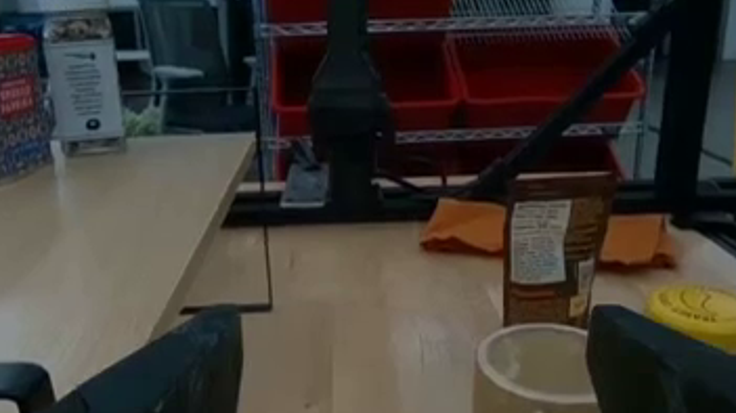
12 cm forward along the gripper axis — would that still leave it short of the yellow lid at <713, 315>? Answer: yes
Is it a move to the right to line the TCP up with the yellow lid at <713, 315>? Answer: yes
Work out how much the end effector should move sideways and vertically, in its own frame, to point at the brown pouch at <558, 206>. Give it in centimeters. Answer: right: 12.6 cm, down: 9.4 cm
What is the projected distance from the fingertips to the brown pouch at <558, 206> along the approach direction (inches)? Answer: 13.4 in
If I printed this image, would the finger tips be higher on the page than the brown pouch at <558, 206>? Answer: no
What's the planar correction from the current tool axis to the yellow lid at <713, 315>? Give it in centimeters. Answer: right: 14.6 cm, down: 8.5 cm
